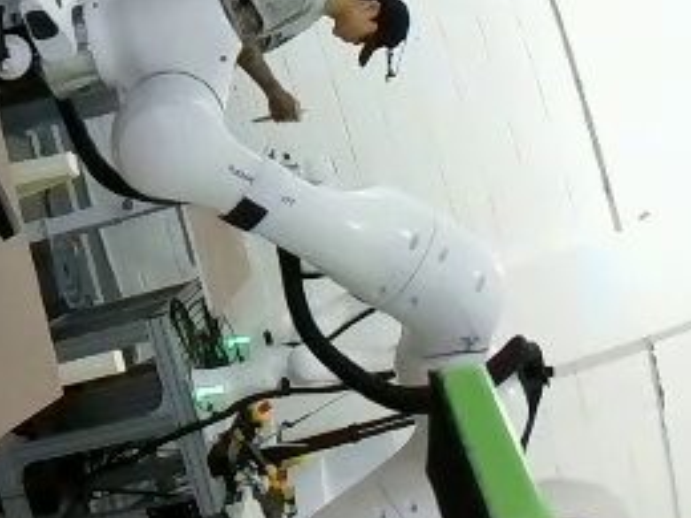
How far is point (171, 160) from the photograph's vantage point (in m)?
0.803

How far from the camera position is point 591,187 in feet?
13.769

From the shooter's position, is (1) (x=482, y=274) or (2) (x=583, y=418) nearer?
(1) (x=482, y=274)

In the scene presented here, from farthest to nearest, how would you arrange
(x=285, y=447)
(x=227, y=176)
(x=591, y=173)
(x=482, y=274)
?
(x=591, y=173), (x=285, y=447), (x=482, y=274), (x=227, y=176)

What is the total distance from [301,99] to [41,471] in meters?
2.120

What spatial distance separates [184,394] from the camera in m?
2.608

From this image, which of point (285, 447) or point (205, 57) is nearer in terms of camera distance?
point (205, 57)

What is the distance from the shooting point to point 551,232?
422.7 cm

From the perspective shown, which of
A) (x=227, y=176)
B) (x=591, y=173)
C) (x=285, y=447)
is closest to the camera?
(x=227, y=176)

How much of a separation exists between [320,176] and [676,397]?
1921mm

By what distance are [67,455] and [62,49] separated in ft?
7.262

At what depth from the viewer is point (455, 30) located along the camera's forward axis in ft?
13.745

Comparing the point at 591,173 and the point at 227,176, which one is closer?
the point at 227,176

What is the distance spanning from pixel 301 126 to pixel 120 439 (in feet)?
6.620

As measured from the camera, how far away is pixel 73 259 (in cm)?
361.3

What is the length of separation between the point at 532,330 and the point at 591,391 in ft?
1.275

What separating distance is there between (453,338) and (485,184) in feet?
10.976

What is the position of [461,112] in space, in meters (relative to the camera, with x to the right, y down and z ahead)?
(0.520, -0.632, 4.216)

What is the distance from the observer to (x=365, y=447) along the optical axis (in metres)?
3.021

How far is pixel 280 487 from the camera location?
297.0 centimetres

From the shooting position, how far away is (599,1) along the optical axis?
4.136 m

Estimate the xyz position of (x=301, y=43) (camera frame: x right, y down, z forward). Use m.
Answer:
(-0.183, -0.955, 4.223)

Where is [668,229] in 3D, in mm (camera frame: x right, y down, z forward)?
(1456, -100, 4185)
